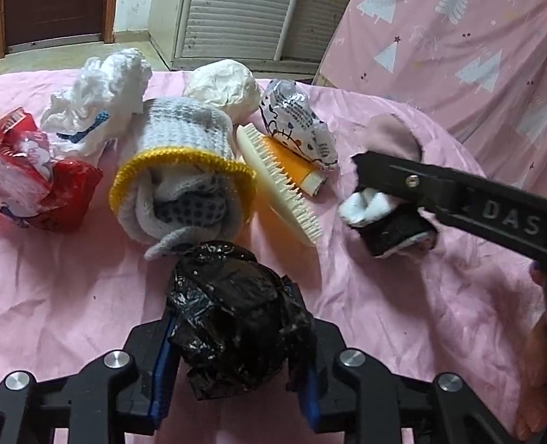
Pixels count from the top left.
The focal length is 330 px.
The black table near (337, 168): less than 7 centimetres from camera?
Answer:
I don't see a black table.
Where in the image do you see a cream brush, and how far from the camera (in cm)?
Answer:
(278, 193), 13.7 centimetres
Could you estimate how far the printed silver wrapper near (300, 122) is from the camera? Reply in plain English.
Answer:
Somewhere near 18.9 centimetres.
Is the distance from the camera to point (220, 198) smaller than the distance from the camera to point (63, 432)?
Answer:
no
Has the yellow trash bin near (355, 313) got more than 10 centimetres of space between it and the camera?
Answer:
I can't spot any yellow trash bin.
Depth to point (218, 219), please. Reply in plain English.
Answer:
I'd say 13.1 centimetres.
